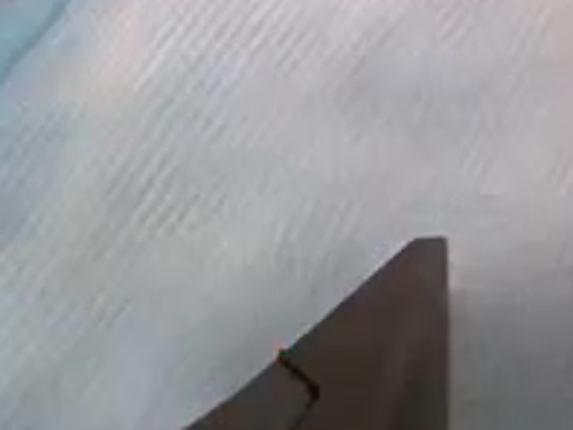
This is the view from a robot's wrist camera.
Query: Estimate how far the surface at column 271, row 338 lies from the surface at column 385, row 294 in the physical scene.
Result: Around 4.2 cm
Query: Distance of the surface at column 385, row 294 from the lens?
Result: Around 8.9 cm
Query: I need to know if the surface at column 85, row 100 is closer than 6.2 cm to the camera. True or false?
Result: False
